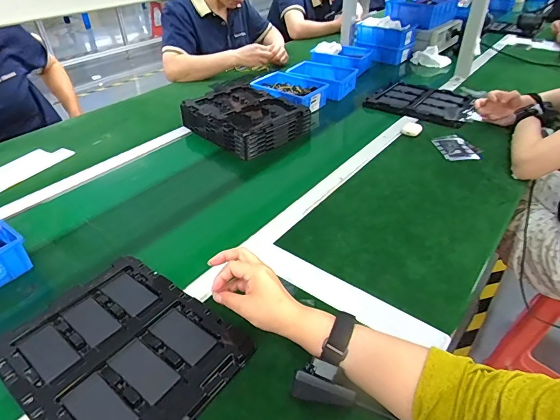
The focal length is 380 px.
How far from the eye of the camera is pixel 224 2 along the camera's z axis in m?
1.375

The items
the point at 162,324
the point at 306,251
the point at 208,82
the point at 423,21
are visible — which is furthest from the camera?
the point at 423,21

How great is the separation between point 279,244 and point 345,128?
0.695 meters

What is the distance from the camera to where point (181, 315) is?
51.9 cm

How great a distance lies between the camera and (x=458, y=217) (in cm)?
69.0

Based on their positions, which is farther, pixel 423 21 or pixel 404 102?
pixel 423 21

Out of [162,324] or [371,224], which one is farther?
[371,224]

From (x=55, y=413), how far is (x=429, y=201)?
2.173 ft

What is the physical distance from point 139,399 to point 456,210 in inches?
23.72

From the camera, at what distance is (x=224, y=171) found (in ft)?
2.885

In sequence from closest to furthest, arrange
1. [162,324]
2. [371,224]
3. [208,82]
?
[162,324] → [371,224] → [208,82]

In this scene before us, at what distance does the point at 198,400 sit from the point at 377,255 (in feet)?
1.137

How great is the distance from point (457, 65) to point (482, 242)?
2.847 feet

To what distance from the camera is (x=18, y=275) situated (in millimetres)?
594

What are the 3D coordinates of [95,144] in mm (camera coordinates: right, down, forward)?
(-463, -163, 955)

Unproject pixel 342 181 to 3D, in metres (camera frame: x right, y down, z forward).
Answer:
(0.130, -0.060, 0.789)

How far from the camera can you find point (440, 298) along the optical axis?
548 millimetres

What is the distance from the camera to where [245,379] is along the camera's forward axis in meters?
0.456

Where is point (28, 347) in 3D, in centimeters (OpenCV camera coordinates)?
(-32.1, 17.6, 48.5)

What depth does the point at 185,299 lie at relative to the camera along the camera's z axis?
541 mm

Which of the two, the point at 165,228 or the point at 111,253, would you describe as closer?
the point at 111,253

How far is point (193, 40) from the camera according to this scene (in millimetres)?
1345

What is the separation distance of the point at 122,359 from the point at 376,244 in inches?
16.42
